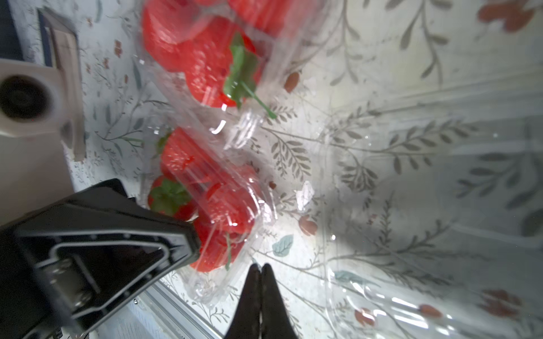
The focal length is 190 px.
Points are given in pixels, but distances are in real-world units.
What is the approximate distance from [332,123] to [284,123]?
0.092ft

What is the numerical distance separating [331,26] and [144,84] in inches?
7.03

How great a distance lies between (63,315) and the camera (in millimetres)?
97

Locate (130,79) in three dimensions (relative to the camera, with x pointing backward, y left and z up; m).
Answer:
(-0.198, 0.138, 0.084)

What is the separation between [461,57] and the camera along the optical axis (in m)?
0.070

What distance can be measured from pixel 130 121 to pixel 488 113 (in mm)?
278

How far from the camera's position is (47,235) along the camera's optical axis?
0.090 meters

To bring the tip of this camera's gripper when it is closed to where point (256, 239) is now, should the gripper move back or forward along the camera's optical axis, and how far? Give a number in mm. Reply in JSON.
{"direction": "forward", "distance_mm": 51}

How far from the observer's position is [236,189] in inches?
4.59

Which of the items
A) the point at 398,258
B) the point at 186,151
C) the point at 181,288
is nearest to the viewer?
the point at 398,258

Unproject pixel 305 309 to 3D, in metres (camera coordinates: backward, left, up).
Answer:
(-0.133, -0.030, -0.093)

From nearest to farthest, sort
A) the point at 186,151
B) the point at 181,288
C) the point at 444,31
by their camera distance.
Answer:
the point at 444,31 < the point at 186,151 < the point at 181,288

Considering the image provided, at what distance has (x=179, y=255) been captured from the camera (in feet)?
0.333

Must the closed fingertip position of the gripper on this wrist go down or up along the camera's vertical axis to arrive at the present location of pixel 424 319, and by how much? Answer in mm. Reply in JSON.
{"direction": "down", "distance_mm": 20}

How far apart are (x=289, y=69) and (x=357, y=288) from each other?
12.2 centimetres

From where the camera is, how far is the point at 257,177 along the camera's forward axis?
13.3 cm

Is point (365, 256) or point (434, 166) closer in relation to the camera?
point (434, 166)

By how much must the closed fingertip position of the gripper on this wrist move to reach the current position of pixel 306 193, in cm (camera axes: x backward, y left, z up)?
(-2.0, -2.6, 3.5)

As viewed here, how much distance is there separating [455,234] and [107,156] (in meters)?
0.365

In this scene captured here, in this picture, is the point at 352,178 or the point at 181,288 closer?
the point at 352,178

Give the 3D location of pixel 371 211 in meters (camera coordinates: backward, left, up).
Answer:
(-0.098, -0.056, -0.021)

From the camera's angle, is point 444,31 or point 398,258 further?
point 398,258

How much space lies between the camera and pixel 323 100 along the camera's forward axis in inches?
3.92

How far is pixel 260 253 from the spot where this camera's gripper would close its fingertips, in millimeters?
53

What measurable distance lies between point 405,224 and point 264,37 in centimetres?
11.1

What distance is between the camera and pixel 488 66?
0.221ft

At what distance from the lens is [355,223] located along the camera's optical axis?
0.338 feet
